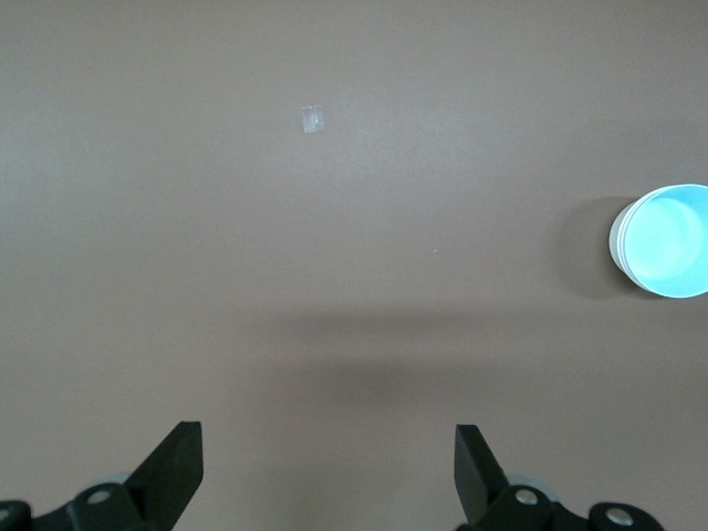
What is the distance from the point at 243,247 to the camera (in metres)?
0.540

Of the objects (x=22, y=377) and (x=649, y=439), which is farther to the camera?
(x=22, y=377)

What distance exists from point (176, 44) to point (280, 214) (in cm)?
23.7

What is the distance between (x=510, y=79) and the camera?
0.482 metres

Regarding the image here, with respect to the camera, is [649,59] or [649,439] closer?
[649,59]

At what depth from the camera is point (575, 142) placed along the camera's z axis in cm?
48.6

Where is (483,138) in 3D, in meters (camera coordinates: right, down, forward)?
(0.146, -0.152, 0.495)

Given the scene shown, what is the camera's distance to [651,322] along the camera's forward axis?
51.0 cm

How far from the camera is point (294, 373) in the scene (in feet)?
1.831

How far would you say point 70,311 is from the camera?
57.6 centimetres

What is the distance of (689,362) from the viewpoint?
51.2 cm

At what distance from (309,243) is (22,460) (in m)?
0.530

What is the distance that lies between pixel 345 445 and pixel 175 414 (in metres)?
0.236

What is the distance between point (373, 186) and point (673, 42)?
0.359 meters

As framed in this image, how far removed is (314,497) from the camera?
1.901 ft

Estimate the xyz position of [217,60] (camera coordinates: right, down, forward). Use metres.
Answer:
(-0.168, -0.251, 0.509)
